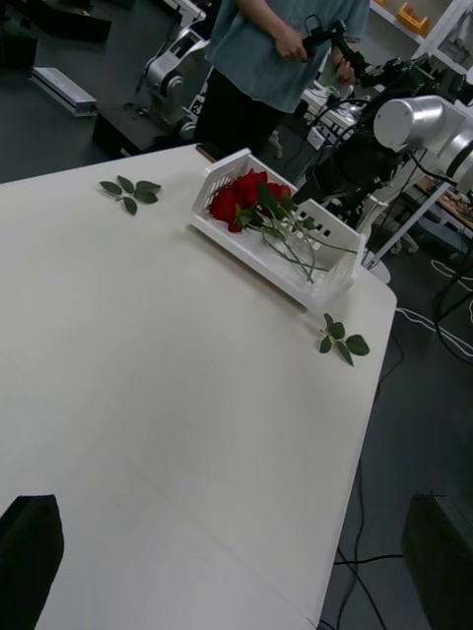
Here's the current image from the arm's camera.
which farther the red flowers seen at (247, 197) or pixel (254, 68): pixel (254, 68)
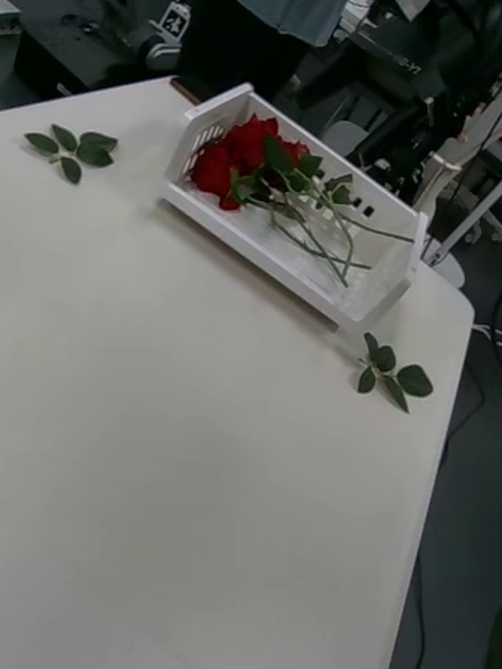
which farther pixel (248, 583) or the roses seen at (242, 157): the roses seen at (242, 157)
